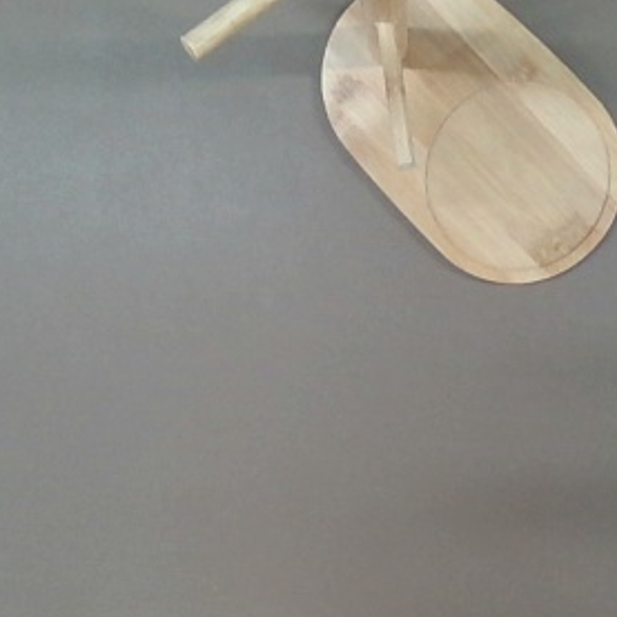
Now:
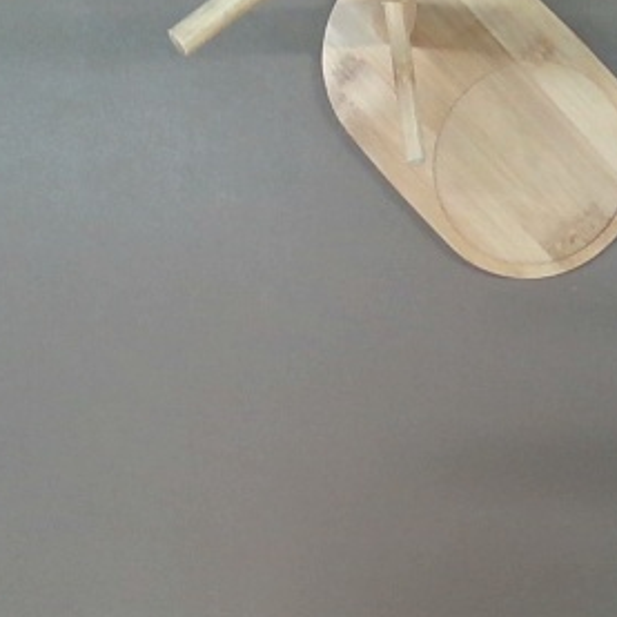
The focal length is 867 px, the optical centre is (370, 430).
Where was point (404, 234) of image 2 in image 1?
[398, 243]
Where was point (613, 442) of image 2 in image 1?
[599, 440]
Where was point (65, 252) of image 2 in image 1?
[80, 260]
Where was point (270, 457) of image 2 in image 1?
[272, 455]
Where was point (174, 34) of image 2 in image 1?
[186, 40]
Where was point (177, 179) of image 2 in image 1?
[185, 191]
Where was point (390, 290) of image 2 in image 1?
[386, 296]
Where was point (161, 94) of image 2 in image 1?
[171, 113]
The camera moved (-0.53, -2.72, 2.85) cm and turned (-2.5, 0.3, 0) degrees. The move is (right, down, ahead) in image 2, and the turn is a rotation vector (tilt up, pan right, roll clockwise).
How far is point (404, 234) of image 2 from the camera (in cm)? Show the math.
Same point in image 1: (398, 243)
Lens distortion: small
Without the rotation = (398, 243) rotated by (2.5, -0.3, 0) degrees = (394, 203)
Parallax in y = 203 − 234 = -31 px
Pixels from centre = 203 − 430 = -227 px
Depth = (focal length × move down − pixels from centre × move ahead) / parallax = (867 × (-2.72) − (-227) × 2.85) / (-31) = (-2358.24 − (-646.95)) / (-31) = -1711.29 / (-31) = 55.2 cm
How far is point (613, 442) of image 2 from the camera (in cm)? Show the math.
Same point in image 1: (599, 440)
Lens distortion: small
Without the rotation = (599, 440) rotated by (2.5, -0.3, 0) degrees = (594, 402)
Parallax in y = 402 − 442 = -40 px
Pixels from centre = 402 − 430 = -28 px
Depth = (focal length × move down − pixels from centre × move ahead) / parallax = (867 × (-2.72) − (-28) × 2.85) / (-40) = (-2358.24 − (-79.8)) / (-40) = -2278.44 / (-40) = 57.0 cm
